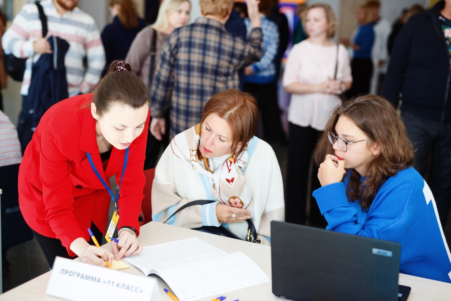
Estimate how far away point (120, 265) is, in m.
1.371
